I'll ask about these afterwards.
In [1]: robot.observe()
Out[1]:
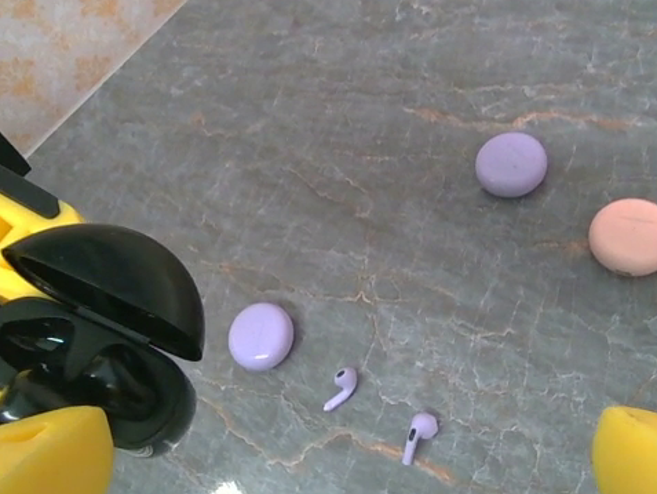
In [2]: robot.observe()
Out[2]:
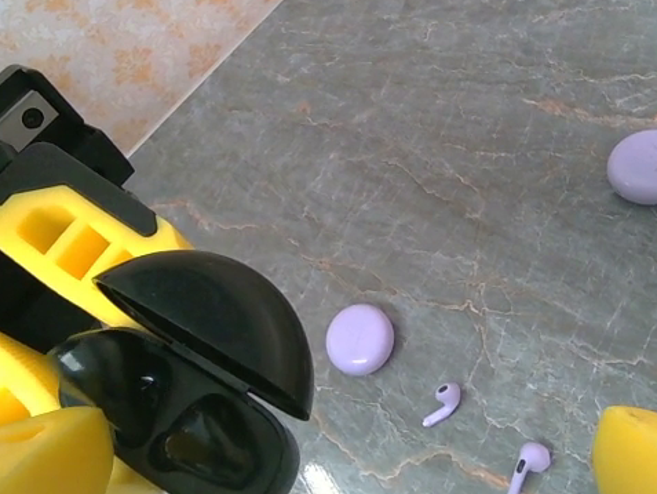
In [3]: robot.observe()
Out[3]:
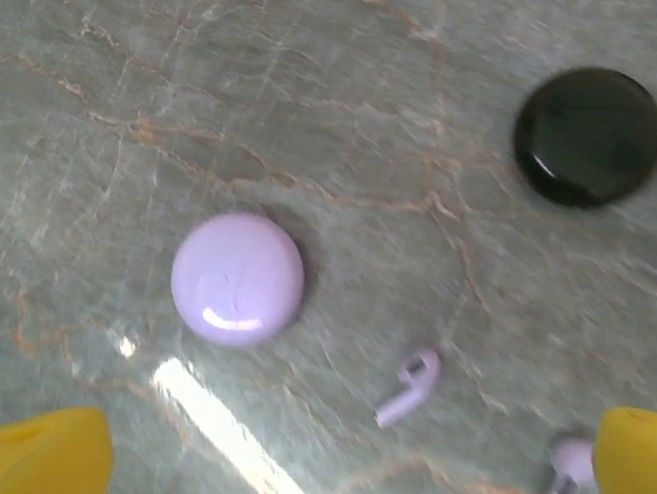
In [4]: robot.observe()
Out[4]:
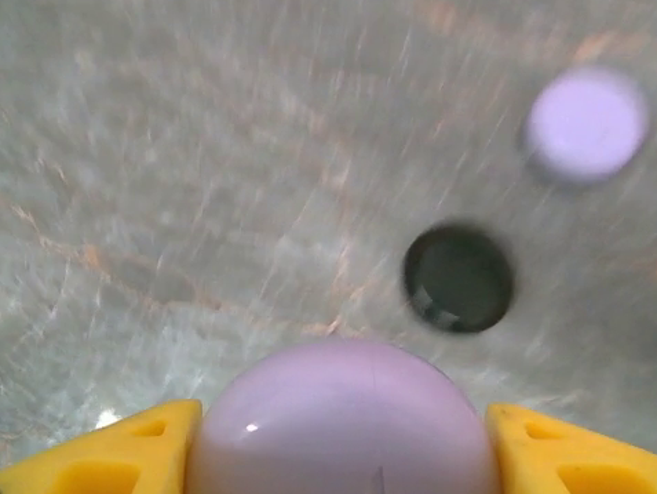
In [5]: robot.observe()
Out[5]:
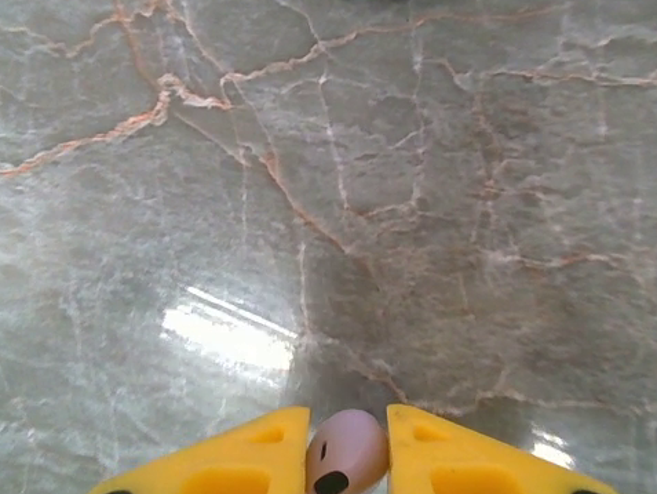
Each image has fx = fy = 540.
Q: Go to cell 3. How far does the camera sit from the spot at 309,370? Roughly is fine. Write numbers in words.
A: twenty centimetres
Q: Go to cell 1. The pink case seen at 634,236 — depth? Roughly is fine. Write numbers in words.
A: thirty-two centimetres
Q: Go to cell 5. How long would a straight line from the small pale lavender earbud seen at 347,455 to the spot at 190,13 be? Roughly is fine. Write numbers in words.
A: eight centimetres
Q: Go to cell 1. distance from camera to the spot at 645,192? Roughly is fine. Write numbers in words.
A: thirty-five centimetres
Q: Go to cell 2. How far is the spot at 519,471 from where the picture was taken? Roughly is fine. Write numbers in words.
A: twenty-nine centimetres
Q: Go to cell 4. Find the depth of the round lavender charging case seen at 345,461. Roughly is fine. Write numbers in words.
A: seven centimetres
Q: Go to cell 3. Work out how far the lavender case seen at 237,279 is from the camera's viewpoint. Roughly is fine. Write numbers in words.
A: nineteen centimetres
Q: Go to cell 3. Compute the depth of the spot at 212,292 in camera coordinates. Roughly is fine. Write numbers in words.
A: twenty centimetres
